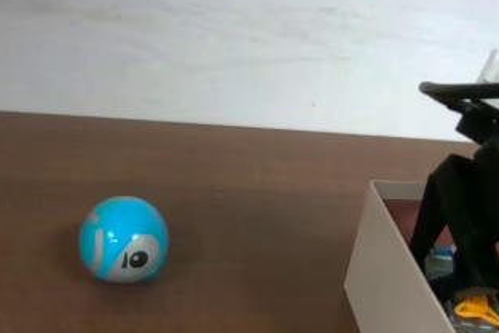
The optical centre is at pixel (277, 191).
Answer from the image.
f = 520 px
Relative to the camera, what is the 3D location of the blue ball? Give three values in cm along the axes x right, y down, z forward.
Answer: (-9.8, 2.6, 33.2)
